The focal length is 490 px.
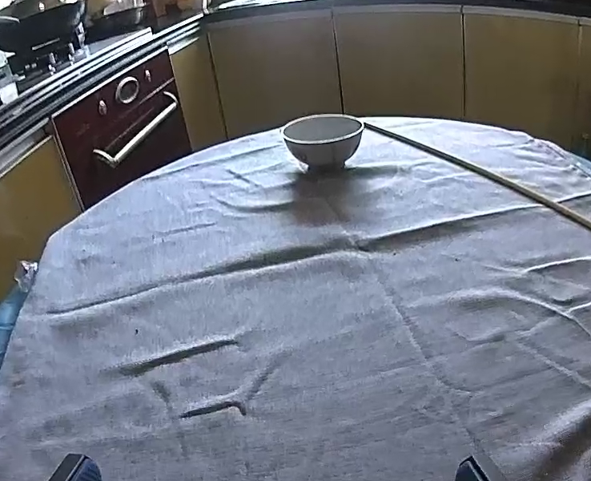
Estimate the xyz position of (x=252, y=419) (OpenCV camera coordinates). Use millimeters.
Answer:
(-31, 131, 344)

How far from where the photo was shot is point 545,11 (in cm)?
138.1

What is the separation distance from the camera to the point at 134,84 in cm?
105.5

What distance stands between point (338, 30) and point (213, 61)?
0.44 meters

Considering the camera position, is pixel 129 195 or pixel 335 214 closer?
pixel 335 214

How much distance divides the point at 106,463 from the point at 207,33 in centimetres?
153.4

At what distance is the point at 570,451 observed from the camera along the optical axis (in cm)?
28.1

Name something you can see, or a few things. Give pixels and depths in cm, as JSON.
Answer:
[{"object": "long thin pale stick", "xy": [523, 192], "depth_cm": 58.8}, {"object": "grey-clothed round table", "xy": [355, 417], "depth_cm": 33.6}, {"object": "white ceramic bowl", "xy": [322, 140], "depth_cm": 64.6}]

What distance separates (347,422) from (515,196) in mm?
397

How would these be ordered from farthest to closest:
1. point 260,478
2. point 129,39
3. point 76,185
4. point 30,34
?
point 129,39 > point 30,34 > point 76,185 > point 260,478

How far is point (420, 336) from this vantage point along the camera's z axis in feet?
1.30

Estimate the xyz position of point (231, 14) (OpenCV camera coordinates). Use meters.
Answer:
(-0.203, -0.773, 1.540)

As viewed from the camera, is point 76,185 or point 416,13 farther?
point 416,13

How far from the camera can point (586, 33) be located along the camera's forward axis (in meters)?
1.36

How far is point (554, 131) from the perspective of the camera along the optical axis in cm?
155.1

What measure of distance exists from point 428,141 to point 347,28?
3.118ft

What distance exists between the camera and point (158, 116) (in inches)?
44.58

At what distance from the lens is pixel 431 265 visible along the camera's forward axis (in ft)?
1.57
